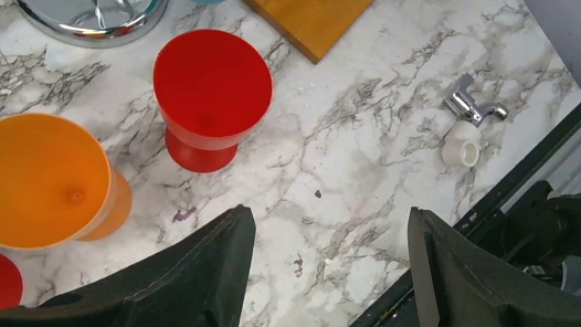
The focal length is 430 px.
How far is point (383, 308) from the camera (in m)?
0.510
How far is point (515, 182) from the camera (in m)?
0.607
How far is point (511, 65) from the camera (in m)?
0.639
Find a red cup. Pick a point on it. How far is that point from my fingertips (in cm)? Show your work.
Where the fingertips would meet: at (329, 219), depth ≈ 14.9 cm
Red cup: at (211, 78), depth ≈ 32.6 cm
Forward = object depth − fingertip depth = 32.6 − 14.9 = 17.7 cm
Right of the fingertips ≈ -9.7 cm
Down from the fingertips ≈ -8.3 cm
Straight-line distance = √(forward² + right² + down²) = √(17.7² + (-9.7)² + (-8.3)²) = 21.8 cm
